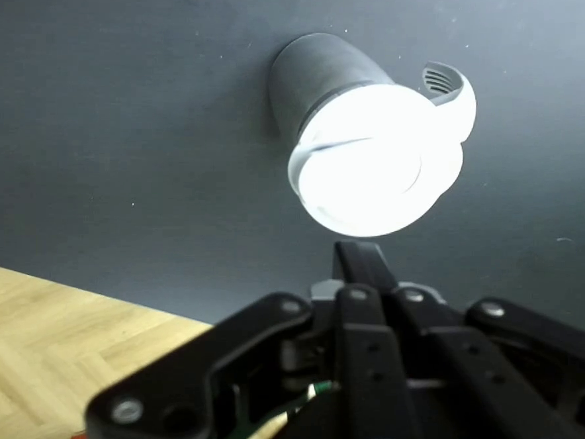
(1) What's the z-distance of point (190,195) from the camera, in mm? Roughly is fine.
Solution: ~521 mm
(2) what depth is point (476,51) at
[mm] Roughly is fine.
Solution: ~480 mm
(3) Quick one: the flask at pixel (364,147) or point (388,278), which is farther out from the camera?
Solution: The flask at pixel (364,147)
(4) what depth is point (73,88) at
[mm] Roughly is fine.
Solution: ~459 mm
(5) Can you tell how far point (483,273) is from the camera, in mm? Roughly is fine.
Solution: ~603 mm
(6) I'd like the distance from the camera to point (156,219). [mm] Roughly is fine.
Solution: ~530 mm
